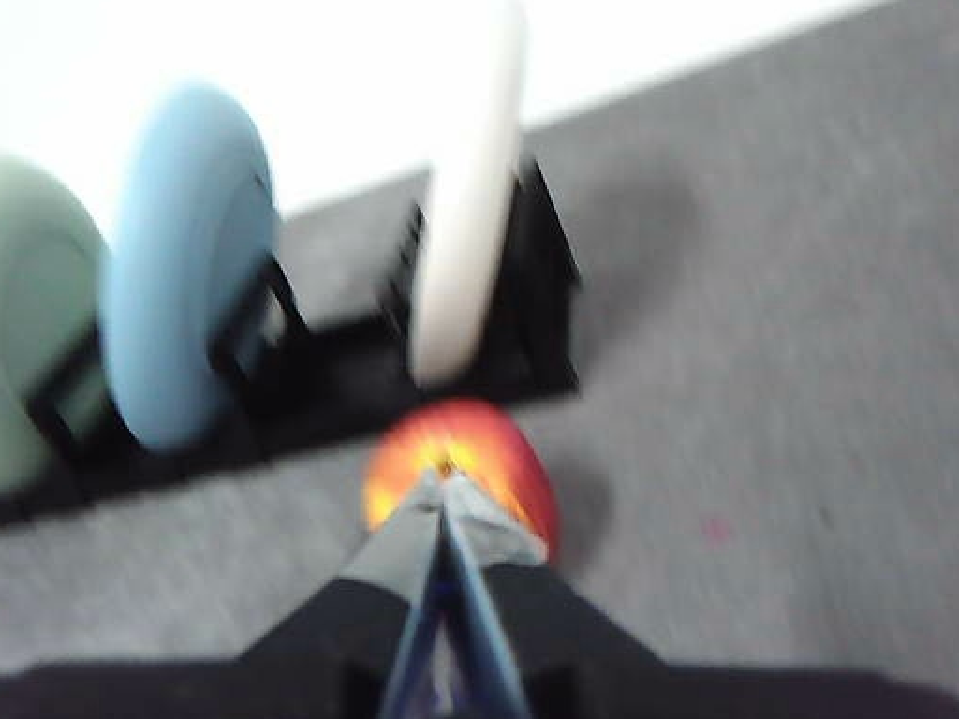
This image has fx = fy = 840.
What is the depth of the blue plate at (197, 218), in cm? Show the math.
Actual span ≈ 18.5 cm
Edges: (139, 440), (230, 98)
Span in the image = sqrt((230 - 139)^2 + (440 - 98)^2) = 354 px
Distance from the camera = focal length * actual span / span in the image = 840 * 18.5 / 354 = 43.9 cm
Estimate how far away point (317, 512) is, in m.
0.418
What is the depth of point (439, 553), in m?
0.110
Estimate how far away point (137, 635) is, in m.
0.392
